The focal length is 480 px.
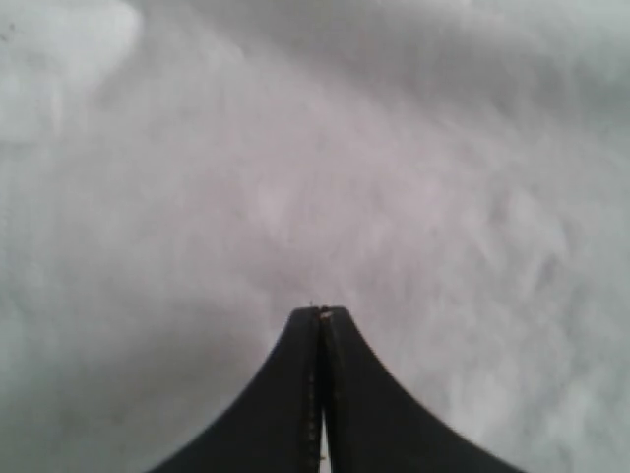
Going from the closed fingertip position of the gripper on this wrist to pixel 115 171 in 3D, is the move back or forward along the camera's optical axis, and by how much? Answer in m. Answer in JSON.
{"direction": "forward", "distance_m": 0.031}

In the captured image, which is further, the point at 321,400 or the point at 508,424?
the point at 508,424

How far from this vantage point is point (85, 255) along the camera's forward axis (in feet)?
0.476

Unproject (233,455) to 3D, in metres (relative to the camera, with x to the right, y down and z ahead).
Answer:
(-0.010, 0.030, 0.062)

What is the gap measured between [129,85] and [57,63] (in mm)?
23

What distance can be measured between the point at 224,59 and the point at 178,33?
17 mm

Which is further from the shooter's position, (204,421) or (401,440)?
(204,421)

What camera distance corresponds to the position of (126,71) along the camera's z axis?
0.157 m

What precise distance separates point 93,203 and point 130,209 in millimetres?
11

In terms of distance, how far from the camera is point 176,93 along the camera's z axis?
0.157 meters

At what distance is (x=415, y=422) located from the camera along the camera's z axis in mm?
69

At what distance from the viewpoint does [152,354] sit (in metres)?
0.141

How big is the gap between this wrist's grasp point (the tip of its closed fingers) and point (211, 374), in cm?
4.0

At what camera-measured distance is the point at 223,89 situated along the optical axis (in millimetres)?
158

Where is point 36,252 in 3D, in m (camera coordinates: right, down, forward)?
(-0.081, 0.011, 0.144)

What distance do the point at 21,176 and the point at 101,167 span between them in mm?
23

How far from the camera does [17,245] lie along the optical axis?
0.144m

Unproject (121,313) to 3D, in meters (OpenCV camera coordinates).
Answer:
(-0.056, 0.029, 0.142)

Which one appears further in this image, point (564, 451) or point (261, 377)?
point (564, 451)

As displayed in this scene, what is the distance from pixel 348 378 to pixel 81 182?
0.355 feet

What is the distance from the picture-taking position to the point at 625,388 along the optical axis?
14.8cm

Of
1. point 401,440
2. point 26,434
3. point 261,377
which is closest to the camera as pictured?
point 401,440

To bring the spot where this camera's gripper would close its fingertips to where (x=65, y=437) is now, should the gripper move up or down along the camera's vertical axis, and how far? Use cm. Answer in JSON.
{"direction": "down", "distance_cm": 3.0}

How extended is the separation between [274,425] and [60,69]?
13.6 cm

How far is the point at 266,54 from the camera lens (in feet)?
0.530

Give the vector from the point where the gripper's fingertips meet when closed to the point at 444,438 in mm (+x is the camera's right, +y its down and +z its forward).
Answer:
(16, -2, -55)

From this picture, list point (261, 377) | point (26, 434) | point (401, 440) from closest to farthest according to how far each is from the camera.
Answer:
point (401, 440) < point (261, 377) < point (26, 434)
